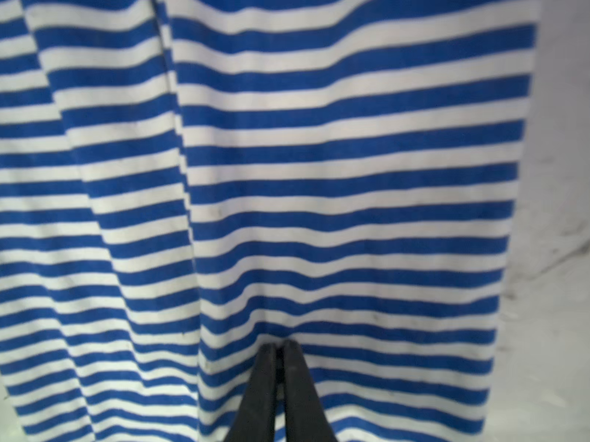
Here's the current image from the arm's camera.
The remaining forward travel before the fingers are even with the striped cloth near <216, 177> is 1.1 centimeters.
The lateral offset of the striped cloth from the gripper fingertips is 1.7 centimeters to the left.
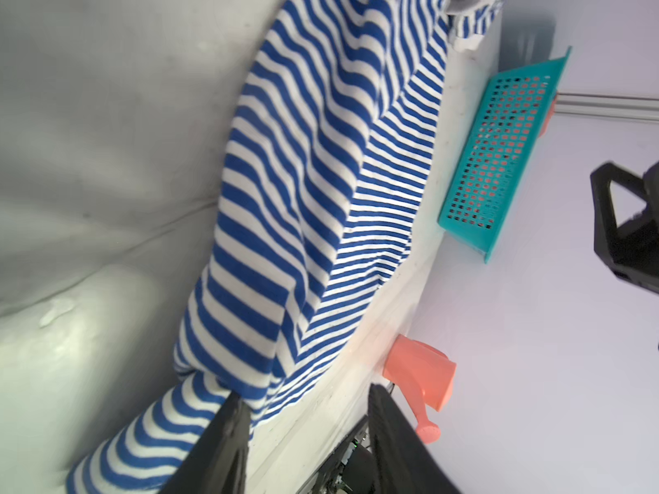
The remaining forward travel before the fingers are even with the striped cloth near <332, 136> is 7.8 centimeters.
The lateral offset of the striped cloth near <332, 136> from the gripper fingertips is 1.1 centimeters to the right.
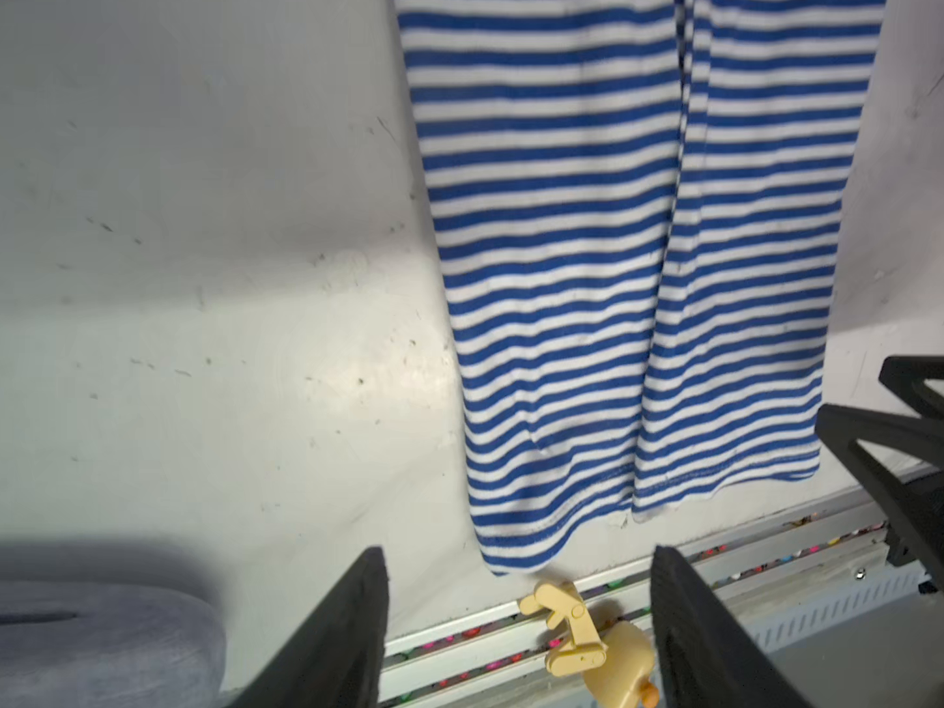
The remaining forward travel before the fingers are even with the cloth near <637, 81> is 11.5 centimeters.
The lateral offset of the cloth near <637, 81> from the gripper fingertips is 4.2 centimeters to the right.
